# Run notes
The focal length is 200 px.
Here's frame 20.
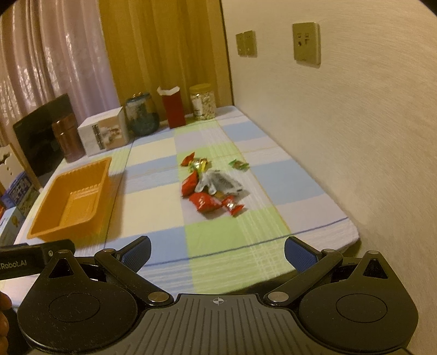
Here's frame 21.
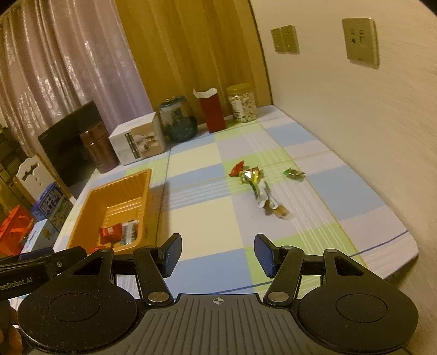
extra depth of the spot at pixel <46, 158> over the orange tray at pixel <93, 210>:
80.0 cm
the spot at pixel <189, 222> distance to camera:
42.6 cm
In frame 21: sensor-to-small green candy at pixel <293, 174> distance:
43.4 cm
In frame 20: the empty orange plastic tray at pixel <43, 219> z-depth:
37.8 cm
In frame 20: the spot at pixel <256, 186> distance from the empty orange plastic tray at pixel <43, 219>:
53.9 cm
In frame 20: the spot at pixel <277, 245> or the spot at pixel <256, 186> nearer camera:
The spot at pixel <277, 245>
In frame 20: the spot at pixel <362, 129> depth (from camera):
24.9 cm
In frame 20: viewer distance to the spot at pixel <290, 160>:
49.9 cm
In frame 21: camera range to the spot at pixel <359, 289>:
5.2 cm
